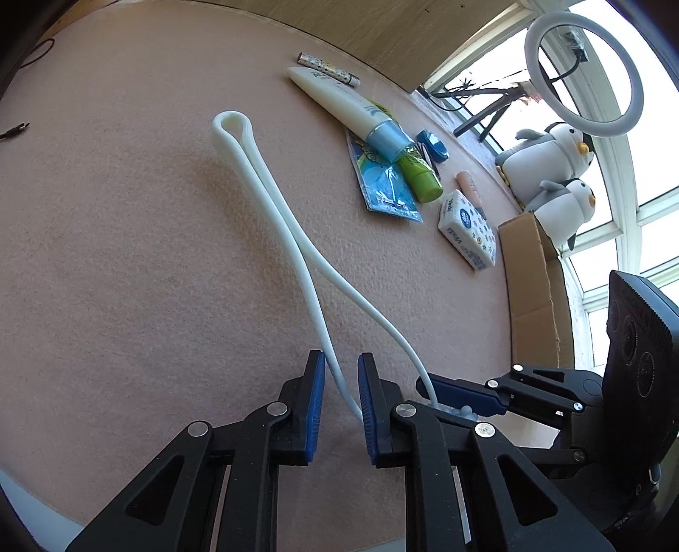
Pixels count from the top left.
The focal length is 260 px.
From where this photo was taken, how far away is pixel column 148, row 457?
7.5cm
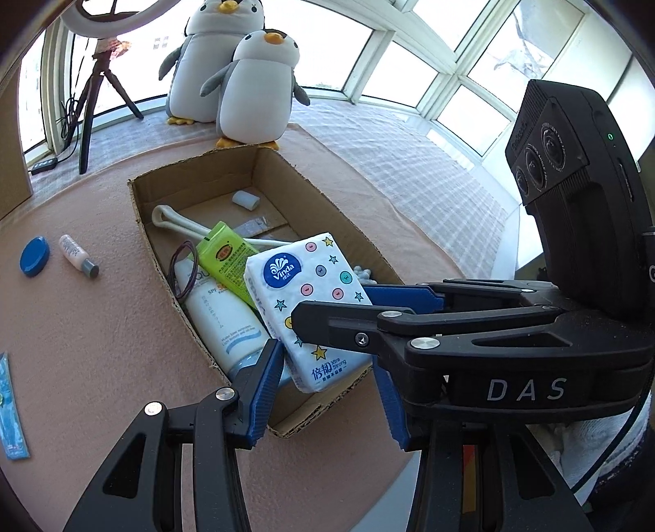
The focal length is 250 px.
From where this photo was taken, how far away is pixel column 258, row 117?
31.0cm
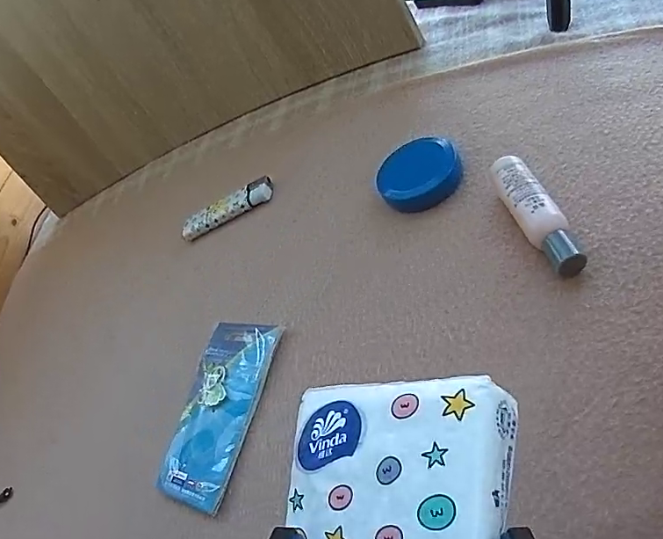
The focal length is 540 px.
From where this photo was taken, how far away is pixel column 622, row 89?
27.4cm
